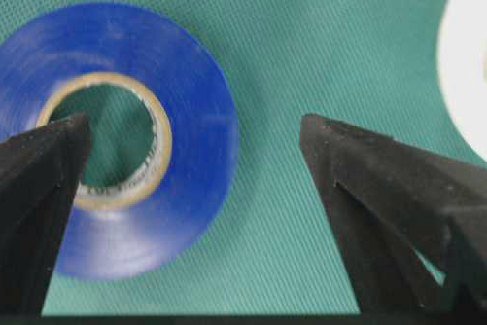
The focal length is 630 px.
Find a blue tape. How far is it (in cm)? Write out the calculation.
Location: (190, 160)
Edge pixels: (21, 27), (195, 239)
Size in pixels = √((195 − 21)² + (239 − 27)²) = 274 px
Actual size ≈ 7.7 cm
Depth = focal length × actual size ÷ size in pixels = 630 × 7.7 ÷ 274 = 17.7 cm
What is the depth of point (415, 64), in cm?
20.7
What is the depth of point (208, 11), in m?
0.20
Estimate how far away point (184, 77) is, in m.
0.18
